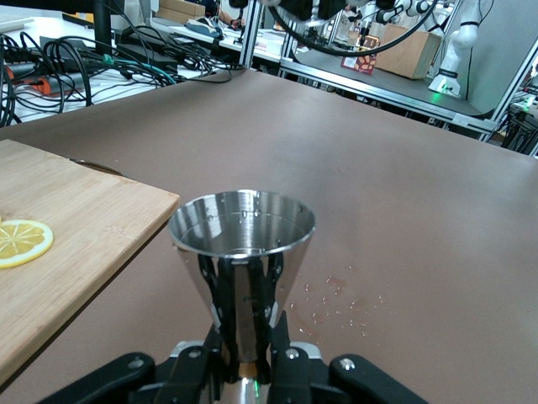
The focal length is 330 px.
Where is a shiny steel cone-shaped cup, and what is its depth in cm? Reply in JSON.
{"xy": [241, 240], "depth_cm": 12.6}
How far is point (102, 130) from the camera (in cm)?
53.8
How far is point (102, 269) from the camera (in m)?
0.275
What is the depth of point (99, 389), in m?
0.096
